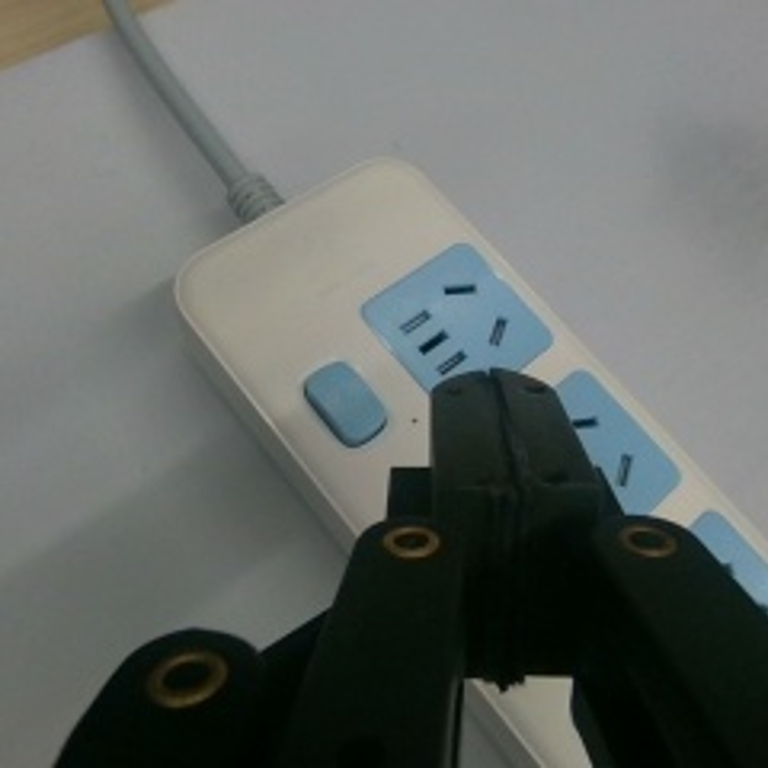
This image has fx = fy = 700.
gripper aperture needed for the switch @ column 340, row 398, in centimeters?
1.3 centimeters
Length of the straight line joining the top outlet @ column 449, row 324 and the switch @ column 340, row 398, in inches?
1.2 inches
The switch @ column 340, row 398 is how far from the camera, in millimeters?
147 millimeters
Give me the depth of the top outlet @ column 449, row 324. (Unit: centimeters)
15.9 centimeters
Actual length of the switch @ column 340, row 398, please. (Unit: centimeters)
1.9 centimeters
